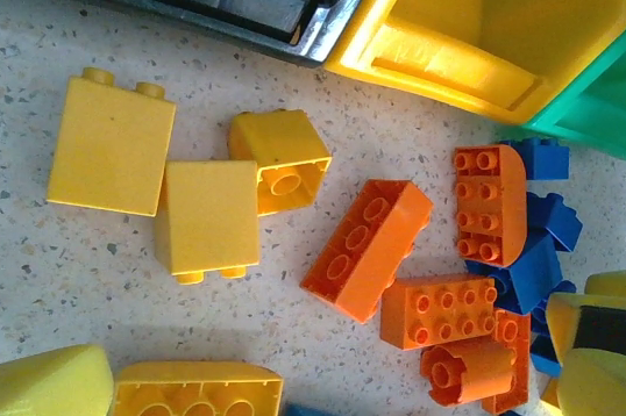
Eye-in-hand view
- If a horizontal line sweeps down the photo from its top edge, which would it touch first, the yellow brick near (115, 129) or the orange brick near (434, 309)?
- the yellow brick
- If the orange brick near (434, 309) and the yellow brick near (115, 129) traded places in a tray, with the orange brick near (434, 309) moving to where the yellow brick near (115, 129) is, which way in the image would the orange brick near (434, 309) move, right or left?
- left
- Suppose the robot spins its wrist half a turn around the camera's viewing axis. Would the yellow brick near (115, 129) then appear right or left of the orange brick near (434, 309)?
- right
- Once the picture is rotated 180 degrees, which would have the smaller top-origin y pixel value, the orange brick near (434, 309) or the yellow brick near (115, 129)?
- the orange brick
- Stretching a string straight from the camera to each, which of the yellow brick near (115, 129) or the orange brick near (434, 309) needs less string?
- the yellow brick
